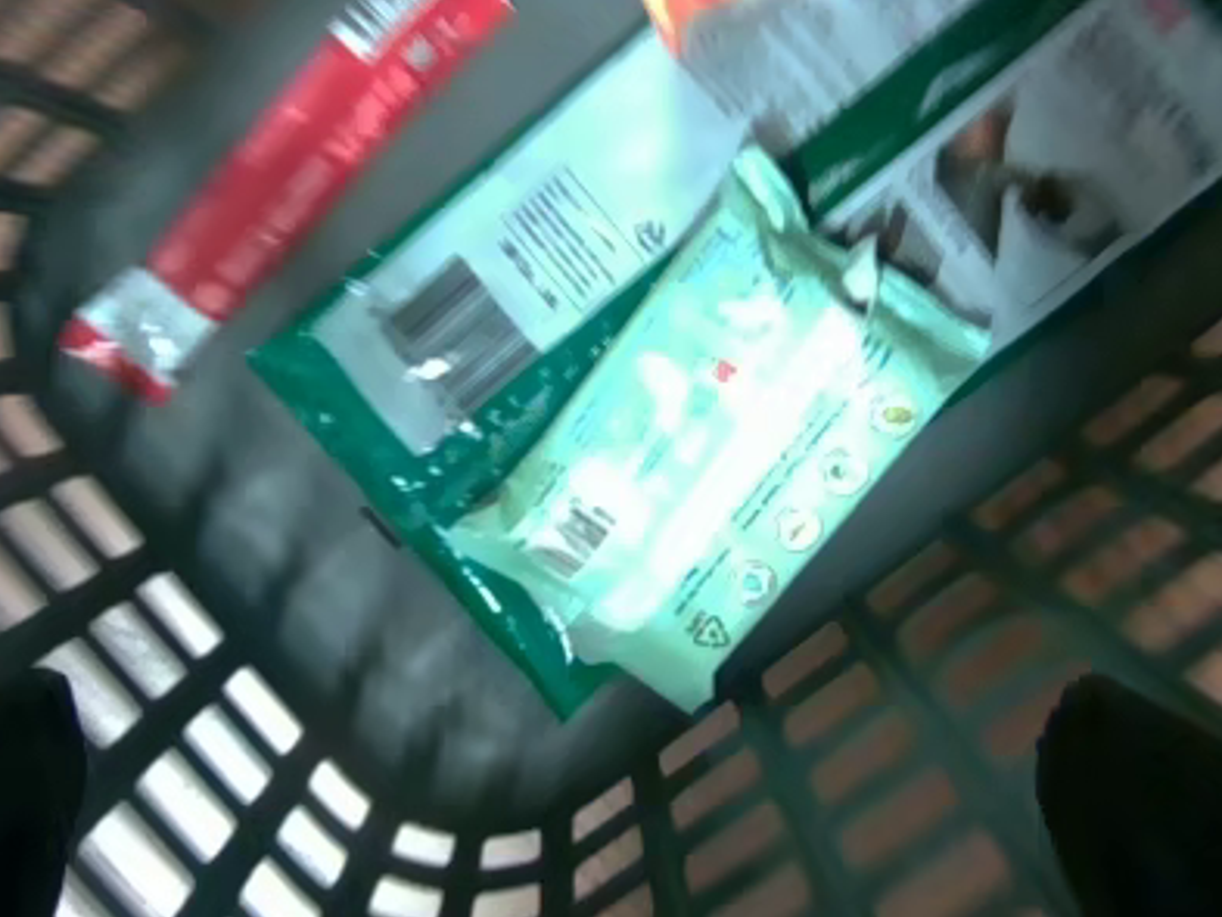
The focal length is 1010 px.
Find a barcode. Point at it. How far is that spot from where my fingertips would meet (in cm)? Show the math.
Where the fingertips would meet: pixel (543, 729), depth ~ 9.5 cm
Barcode: pixel (464, 349), depth ~ 28.1 cm
Ahead = object depth - fingertip depth = 28.1 - 9.5 = 18.6 cm
Right of the fingertips ~ -2.4 cm
Down from the fingertips ~ -4.0 cm
Total distance = sqrt(ahead**2 + right**2 + down**2) = sqrt(18.6**2 + (-2.4)**2 + (-4.0)**2) = 19.2 cm
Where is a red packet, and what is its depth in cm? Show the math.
Location: (424, 17)
Opposite edges: (247, 137), (329, 207)
Span in the image = sqrt((329 - 247)**2 + (207 - 137)**2) = 108 px
True span ~ 3.0 cm
Distance = focal length * true span / span in the image = 1010 * 3.0 / 108 = 28.1 cm
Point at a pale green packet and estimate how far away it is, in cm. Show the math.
Location: (763, 390)
Opposite edges: (564, 627), (864, 253)
Span in the image = sqrt((864 - 564)**2 + (627 - 253)**2) = 479 px
True span ~ 12.7 cm
Distance = focal length * true span / span in the image = 1010 * 12.7 / 479 = 26.8 cm
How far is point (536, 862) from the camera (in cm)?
27.8
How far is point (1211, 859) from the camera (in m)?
0.07
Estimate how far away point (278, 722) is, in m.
0.28
